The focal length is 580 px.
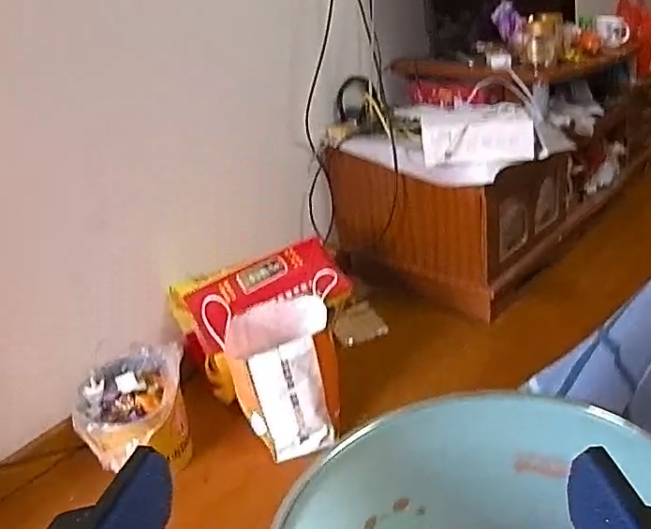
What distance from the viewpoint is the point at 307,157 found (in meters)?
1.483

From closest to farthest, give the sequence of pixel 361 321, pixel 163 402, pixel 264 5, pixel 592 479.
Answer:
pixel 592 479 < pixel 163 402 < pixel 264 5 < pixel 361 321

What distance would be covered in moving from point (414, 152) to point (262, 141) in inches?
14.55

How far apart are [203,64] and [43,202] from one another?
46.1 cm

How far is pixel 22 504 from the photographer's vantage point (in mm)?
1033

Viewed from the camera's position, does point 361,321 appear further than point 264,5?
Yes

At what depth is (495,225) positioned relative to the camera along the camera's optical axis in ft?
4.186

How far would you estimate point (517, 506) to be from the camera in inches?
13.61

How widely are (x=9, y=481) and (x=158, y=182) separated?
0.738 m

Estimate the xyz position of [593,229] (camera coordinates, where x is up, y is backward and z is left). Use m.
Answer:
(0.121, -1.727, -0.860)

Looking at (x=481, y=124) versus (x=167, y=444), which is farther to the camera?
(x=481, y=124)

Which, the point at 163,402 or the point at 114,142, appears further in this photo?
the point at 114,142

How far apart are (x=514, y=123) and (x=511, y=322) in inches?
19.54

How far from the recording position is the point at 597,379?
511mm

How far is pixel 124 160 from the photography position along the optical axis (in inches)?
45.53

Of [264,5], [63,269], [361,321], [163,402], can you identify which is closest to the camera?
[163,402]

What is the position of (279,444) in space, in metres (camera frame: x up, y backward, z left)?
(-0.342, -1.071, 0.091)

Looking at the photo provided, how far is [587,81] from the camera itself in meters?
1.757

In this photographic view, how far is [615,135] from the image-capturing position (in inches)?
69.74

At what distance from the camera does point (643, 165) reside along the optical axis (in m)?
2.025

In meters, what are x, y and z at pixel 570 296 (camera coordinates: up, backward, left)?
(-0.078, -1.424, -0.642)

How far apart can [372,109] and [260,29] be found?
0.345 meters

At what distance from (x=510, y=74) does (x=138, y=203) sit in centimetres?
93.8
